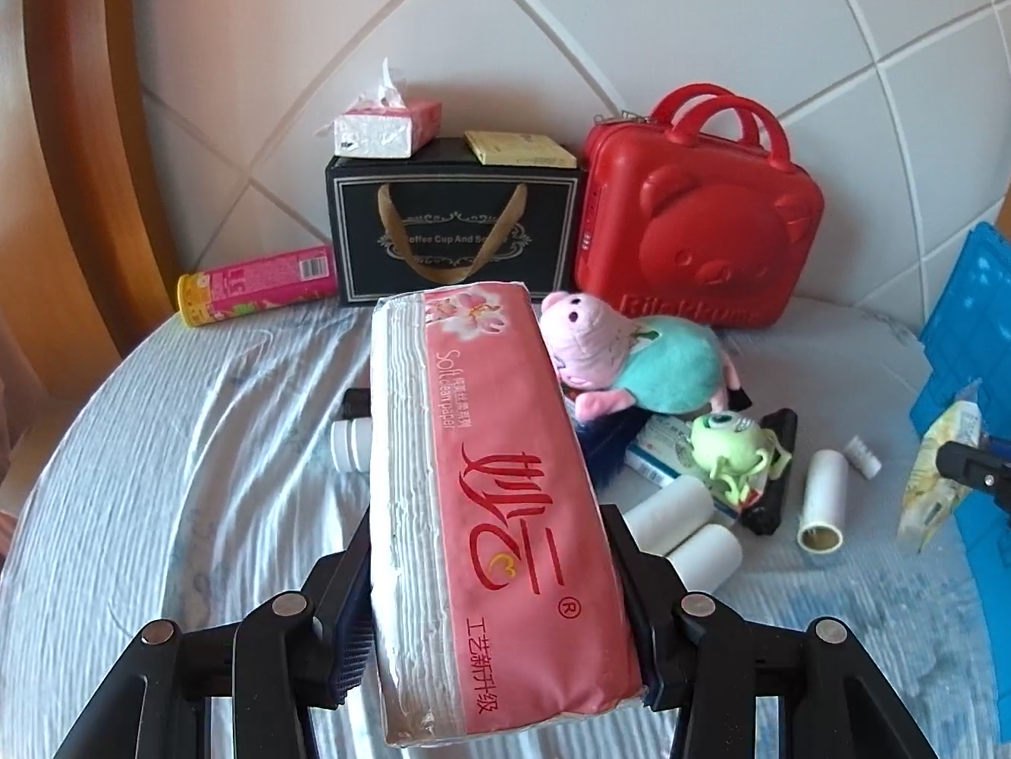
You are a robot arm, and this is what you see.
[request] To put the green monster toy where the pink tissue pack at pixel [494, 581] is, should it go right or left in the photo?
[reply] left
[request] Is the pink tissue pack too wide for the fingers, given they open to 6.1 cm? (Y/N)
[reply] N
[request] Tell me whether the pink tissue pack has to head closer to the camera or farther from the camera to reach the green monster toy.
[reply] farther
